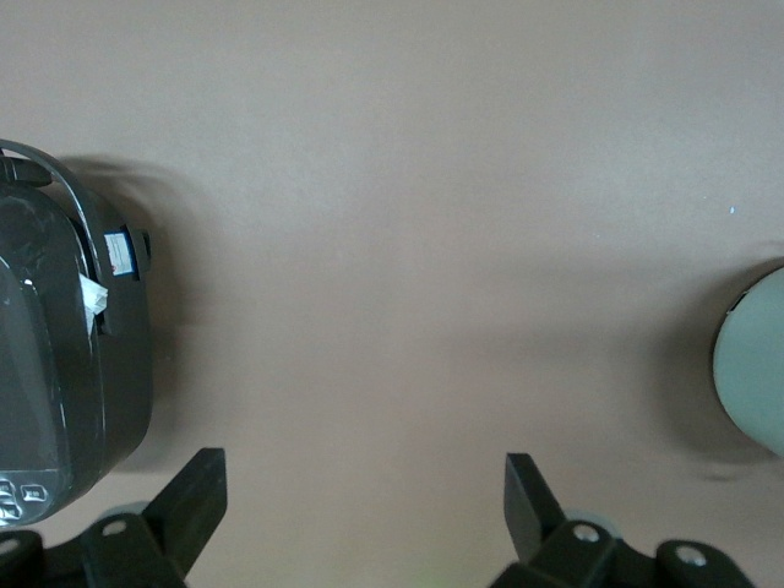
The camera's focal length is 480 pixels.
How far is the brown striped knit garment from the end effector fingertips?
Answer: This photo doesn't show any brown striped knit garment.
Could you tell me how far to the left or right the big black cooker at (x=61, y=366) is from the fingers?
Answer: Left 311mm.
